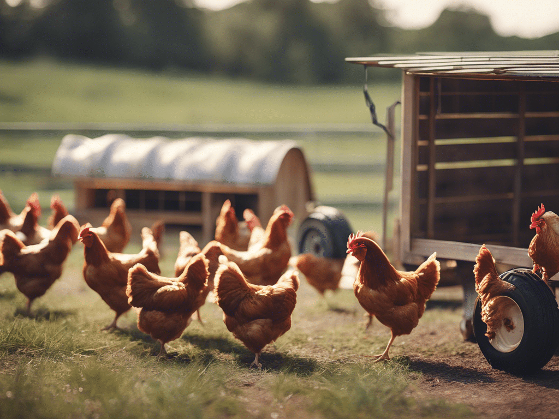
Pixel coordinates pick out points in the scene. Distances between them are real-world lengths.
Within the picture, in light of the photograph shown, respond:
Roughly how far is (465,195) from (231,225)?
9.41 feet

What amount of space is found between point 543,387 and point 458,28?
4566 cm

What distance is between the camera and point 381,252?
5224mm

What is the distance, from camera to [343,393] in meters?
4.31

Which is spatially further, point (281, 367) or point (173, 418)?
point (281, 367)

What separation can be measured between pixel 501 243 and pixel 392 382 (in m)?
3.59

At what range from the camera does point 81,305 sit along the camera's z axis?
7128mm

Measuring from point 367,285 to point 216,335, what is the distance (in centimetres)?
172

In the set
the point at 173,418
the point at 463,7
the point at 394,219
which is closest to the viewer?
the point at 173,418

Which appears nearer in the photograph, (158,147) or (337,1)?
(158,147)

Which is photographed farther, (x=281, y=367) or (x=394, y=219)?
(x=394, y=219)

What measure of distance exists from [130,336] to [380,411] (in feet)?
9.36

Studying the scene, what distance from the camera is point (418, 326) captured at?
6547mm

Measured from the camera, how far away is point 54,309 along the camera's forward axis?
6.88 metres

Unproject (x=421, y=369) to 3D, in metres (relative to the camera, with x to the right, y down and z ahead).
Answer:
(1.18, 1.33, 5.15)

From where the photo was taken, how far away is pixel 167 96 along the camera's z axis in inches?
1498

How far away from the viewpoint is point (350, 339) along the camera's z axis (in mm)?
6092

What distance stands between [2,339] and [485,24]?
46.5m

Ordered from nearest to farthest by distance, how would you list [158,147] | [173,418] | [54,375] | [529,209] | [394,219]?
[173,418]
[54,375]
[394,219]
[529,209]
[158,147]

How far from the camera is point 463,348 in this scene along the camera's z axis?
5751mm

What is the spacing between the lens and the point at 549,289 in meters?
4.68

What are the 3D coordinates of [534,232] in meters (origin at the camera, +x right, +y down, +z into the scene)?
(3.16, 0.28, 7.63)

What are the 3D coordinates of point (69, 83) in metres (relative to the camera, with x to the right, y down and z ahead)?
(-13.01, -7.78, 38.94)
